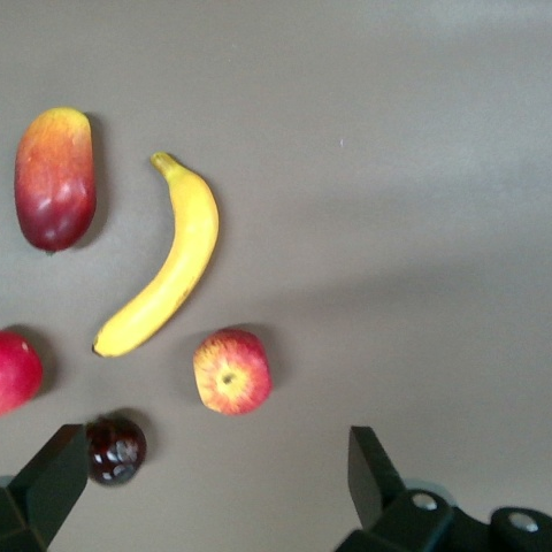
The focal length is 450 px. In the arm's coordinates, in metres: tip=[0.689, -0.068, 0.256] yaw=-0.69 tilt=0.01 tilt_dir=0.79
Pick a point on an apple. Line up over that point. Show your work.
Apple: at (230, 361)
Spot straight below the gripper: (233, 333)
Offset right in the image: about -0.002 m
Offset up in the image: about -0.020 m
Image right, in the arm's axes = (cos(yaw), sin(yaw)) = (cos(-0.69), sin(-0.69)) = (0.771, -0.637)
Image up, in the arm's axes = (-sin(yaw), cos(yaw)) = (0.637, 0.771)
Move = offset right * image right + offset up * image up = -0.002 * (0.771, -0.637) + (-0.020) * (0.637, 0.771) = (-0.014, -0.014) m
Target = tip + move = (0.689, -0.068) + (-0.014, -0.014) = (0.675, -0.082) m
Length of the move = sqrt((-0.014)^2 + (-0.014)^2) = 0.01980 m
Already lined up (within 0.02 m)? 0.01980 < 0.02, so yes
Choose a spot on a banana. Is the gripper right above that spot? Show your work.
Banana: at (151, 309)
Spot straight below the gripper: (233, 333)
Offset right in the image: about -0.070 m
Offset up in the image: about 0.021 m
Image right, in the arm's axes = (cos(yaw), sin(yaw)) = (cos(-0.69), sin(-0.69)) = (0.771, -0.637)
Image up, in the arm's axes = (-sin(yaw), cos(yaw)) = (0.637, 0.771)
Move = offset right * image right + offset up * image up = -0.070 * (0.771, -0.637) + 0.021 * (0.637, 0.771) = (-0.041, 0.061) m
Target = tip + move = (0.689, -0.068) + (-0.041, 0.061) = (0.648, -0.007) m
Length of the move = sqrt((-0.041)^2 + 0.061^2) = 0.073 m
Lined up (within 0.02 m)? 0.073 >= 0.02, so no
